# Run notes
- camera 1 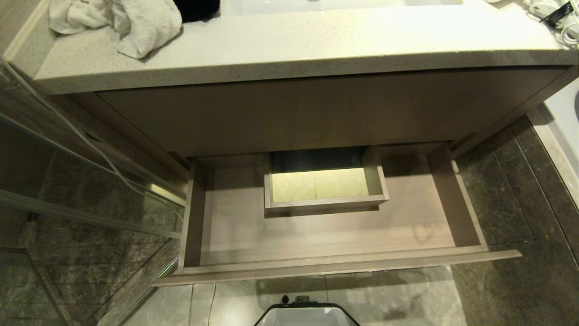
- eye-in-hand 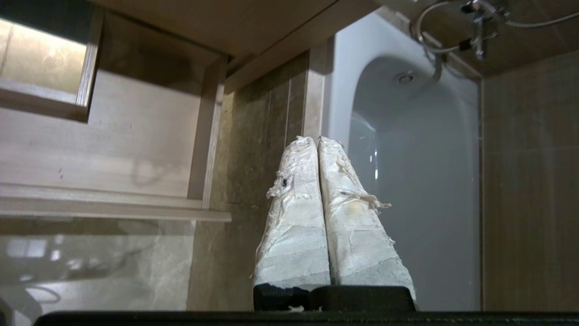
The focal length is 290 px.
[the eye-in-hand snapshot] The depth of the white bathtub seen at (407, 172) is 97.5 cm.
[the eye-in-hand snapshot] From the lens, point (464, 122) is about 99.7 cm away.
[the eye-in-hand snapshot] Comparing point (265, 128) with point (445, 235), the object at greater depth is point (445, 235).
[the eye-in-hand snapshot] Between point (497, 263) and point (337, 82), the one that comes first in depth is point (337, 82).
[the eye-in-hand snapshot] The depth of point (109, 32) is 63.2 cm.
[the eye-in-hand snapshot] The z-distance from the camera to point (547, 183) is 88.5 cm.
